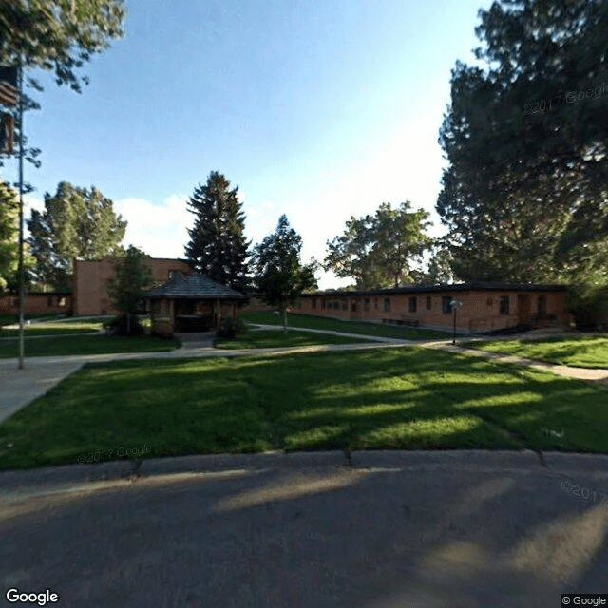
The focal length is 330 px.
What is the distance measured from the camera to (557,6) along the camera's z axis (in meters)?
12.0

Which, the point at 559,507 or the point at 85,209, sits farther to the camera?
the point at 85,209

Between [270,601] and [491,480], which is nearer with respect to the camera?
[270,601]

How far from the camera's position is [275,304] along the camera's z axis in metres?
17.9

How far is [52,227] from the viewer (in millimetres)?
49938

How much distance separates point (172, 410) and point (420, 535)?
4465 millimetres

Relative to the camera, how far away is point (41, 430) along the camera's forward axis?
486cm

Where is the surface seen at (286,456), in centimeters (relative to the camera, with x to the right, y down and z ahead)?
(-23, 197, 424)

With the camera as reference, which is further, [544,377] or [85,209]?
[85,209]

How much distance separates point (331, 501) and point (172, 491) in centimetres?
167

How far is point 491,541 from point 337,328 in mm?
20490

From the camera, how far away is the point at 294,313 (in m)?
45.2

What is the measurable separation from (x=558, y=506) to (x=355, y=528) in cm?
215

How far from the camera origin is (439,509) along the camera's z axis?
10.6ft

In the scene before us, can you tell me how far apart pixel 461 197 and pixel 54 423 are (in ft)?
68.5

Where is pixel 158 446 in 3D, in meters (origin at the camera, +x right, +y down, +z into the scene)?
(-1.96, 1.91, 4.41)

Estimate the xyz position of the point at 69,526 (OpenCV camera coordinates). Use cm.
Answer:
(-205, 195, 287)

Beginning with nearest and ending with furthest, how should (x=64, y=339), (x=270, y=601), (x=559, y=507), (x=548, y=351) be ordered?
(x=270, y=601), (x=559, y=507), (x=548, y=351), (x=64, y=339)

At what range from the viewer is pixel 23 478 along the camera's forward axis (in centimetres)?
366

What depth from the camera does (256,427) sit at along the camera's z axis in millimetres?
5090

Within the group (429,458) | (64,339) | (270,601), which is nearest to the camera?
(270,601)

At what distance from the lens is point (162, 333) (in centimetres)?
1745

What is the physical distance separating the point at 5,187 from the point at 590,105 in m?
19.9
